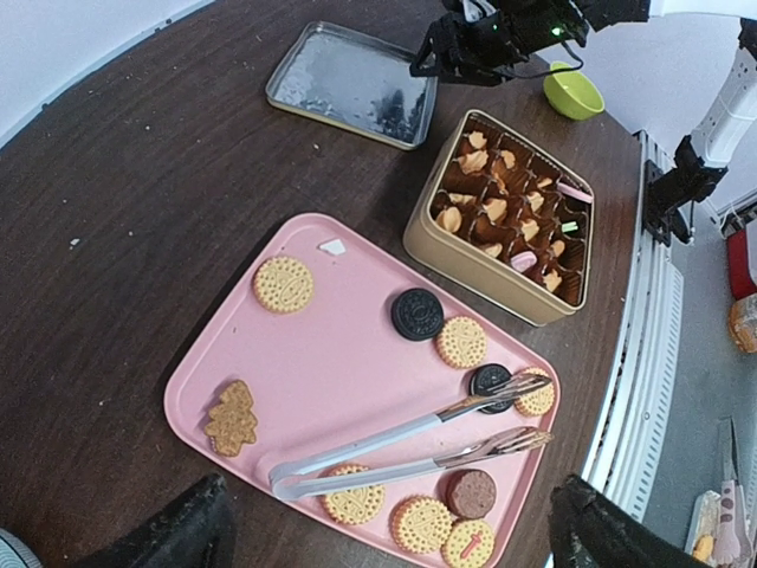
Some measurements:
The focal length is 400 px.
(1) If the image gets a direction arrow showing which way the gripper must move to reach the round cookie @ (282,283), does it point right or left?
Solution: left
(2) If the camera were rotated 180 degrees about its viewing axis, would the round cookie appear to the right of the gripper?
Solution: yes
